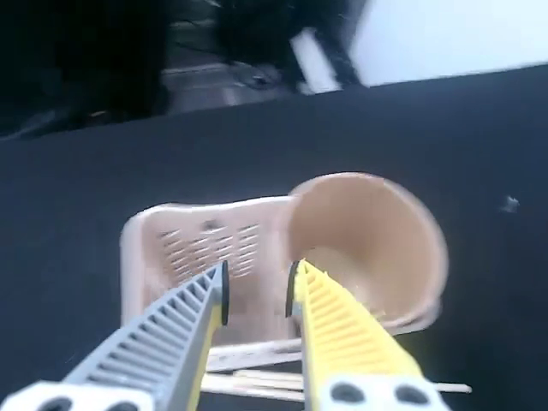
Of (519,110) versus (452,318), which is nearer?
(452,318)

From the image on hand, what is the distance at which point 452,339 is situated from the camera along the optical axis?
0.347 meters

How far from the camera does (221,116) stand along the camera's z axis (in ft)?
1.403

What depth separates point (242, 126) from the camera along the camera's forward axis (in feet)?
1.392

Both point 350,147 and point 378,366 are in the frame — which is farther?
point 350,147

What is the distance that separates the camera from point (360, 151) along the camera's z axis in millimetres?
422

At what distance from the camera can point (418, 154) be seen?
426 mm

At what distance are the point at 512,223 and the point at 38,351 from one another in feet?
1.493

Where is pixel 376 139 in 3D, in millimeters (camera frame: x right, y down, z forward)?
(124, -66, 430)

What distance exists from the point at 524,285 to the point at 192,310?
1.266ft

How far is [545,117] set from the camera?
18.12 inches

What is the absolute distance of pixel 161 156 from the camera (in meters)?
0.401

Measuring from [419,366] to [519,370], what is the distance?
0.299 ft

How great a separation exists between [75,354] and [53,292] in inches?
2.24

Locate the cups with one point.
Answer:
[368,248]

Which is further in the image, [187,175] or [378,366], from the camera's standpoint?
[187,175]

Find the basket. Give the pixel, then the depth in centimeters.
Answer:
(189, 248), 27.2 centimeters

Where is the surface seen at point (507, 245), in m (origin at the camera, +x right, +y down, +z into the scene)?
(0.242, 0.045, 0.389)

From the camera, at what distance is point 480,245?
38.7cm
